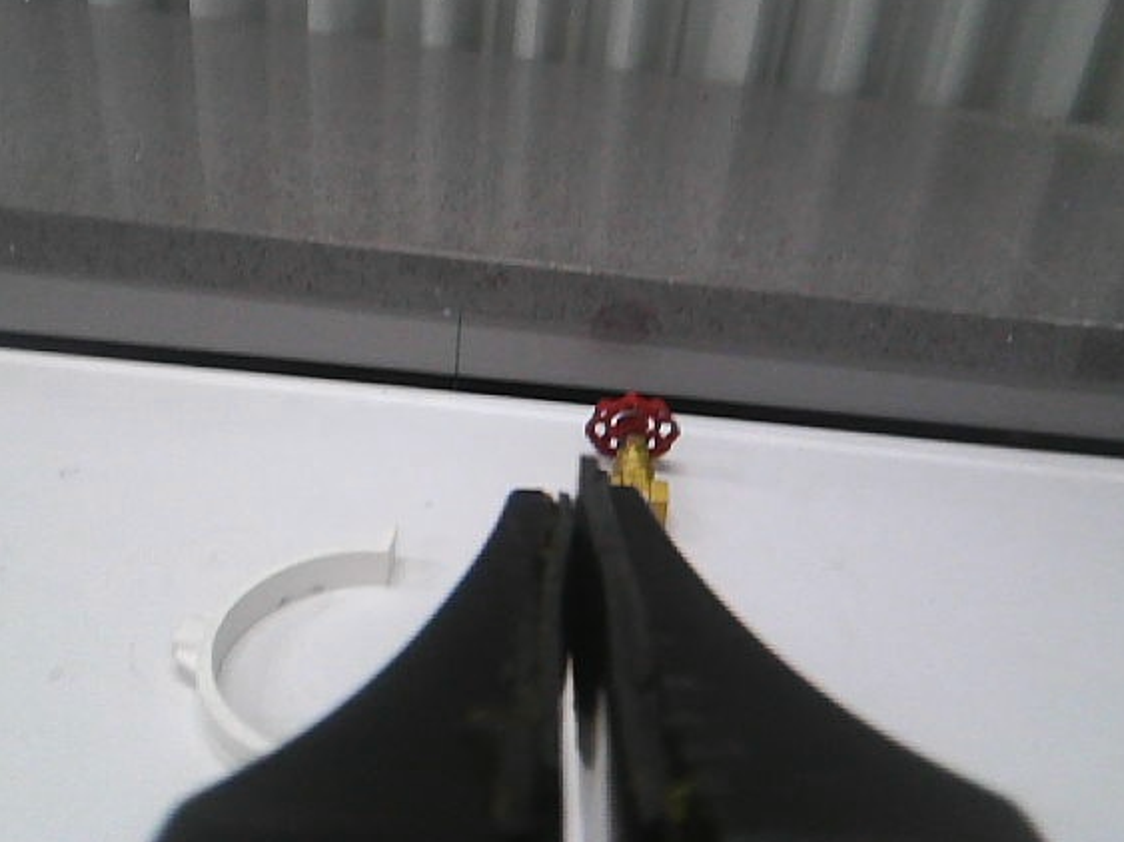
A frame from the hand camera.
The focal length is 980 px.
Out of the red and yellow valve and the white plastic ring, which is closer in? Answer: The white plastic ring.
